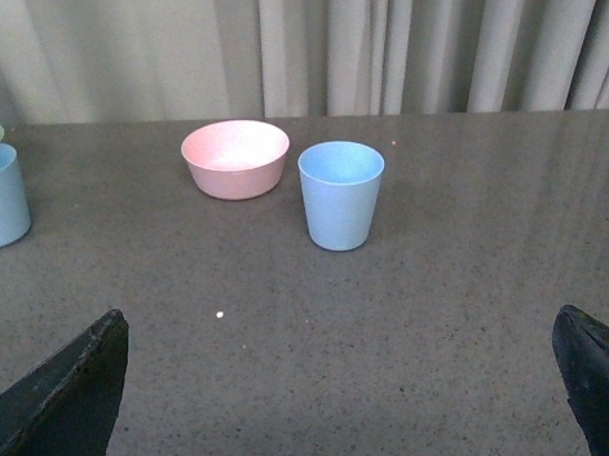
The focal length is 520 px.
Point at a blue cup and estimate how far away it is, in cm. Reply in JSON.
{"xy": [345, 209], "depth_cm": 45.5}
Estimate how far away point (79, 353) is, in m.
0.08
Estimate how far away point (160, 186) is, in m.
0.59
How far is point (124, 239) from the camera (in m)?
0.51
